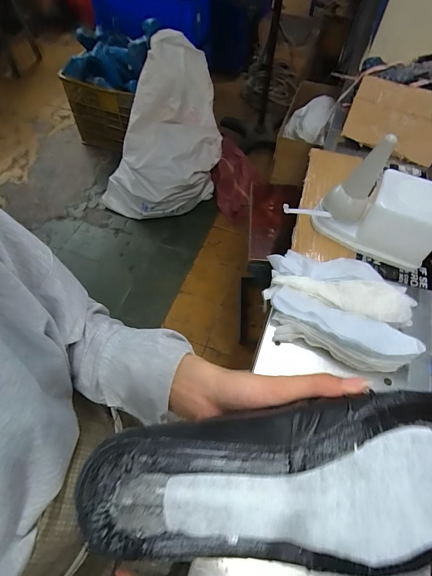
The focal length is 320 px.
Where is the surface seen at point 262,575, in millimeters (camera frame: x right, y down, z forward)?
(49, 300, 336)

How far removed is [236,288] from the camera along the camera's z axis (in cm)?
145.1

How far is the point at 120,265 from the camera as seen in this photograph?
1572 millimetres

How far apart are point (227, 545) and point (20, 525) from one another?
23.2 cm

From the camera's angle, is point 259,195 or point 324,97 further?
point 324,97

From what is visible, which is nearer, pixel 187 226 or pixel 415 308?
pixel 415 308

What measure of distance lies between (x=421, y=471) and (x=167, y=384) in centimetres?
19.1

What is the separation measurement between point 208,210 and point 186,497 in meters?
1.60

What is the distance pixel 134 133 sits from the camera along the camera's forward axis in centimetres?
143.2

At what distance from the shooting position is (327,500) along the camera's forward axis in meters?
0.19

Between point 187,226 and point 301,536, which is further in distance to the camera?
point 187,226

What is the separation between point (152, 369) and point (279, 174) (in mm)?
1341

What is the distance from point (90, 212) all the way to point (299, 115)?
114.3 cm

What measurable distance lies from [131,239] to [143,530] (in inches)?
59.22

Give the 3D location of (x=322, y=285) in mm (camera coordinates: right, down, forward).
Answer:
(161, -4, 487)

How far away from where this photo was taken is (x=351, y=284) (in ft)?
1.57

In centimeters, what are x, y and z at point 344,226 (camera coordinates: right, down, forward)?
(21.9, -10.5, 54.8)

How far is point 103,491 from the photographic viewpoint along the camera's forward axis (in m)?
0.19

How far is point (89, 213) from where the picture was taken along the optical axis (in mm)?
1696

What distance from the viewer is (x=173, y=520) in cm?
18.6

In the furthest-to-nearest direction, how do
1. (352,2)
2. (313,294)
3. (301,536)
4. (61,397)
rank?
(352,2) → (313,294) → (61,397) → (301,536)

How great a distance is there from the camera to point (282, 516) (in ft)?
0.61

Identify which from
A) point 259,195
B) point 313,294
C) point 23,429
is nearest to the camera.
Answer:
point 23,429
